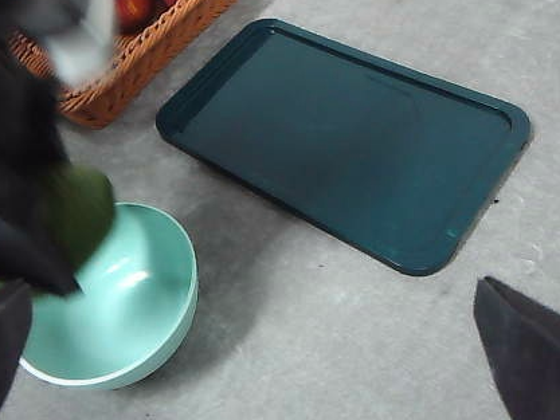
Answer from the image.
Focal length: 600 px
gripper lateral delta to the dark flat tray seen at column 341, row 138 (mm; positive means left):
-69
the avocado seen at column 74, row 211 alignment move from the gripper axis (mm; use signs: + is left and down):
[+90, +66]
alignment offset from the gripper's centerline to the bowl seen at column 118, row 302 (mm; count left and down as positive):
[+91, +173]
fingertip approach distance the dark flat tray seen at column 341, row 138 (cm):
33.8
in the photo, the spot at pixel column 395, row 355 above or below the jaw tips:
below
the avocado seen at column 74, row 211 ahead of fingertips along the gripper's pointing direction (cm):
17.0
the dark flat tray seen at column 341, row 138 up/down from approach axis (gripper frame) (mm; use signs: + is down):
+88
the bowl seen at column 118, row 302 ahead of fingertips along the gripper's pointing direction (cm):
24.4
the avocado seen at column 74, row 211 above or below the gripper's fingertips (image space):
above
